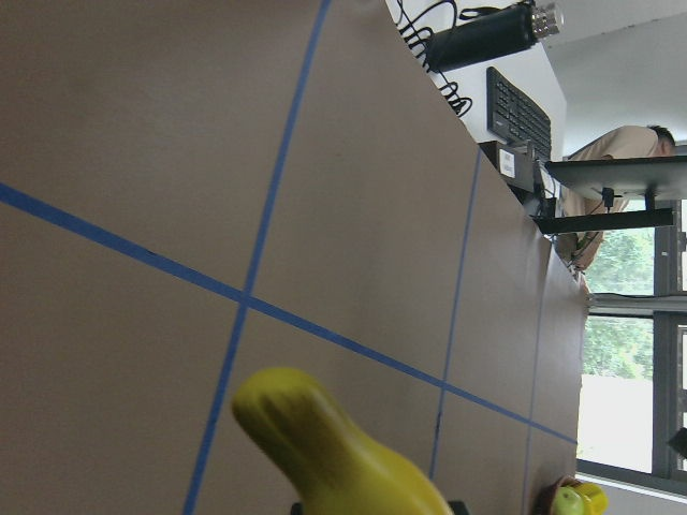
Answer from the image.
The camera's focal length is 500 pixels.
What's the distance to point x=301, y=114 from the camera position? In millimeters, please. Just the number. 488
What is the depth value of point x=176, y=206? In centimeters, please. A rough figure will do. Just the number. 38
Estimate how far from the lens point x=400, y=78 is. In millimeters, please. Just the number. 637
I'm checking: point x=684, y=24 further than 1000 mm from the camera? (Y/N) Y
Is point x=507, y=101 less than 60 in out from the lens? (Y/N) Y
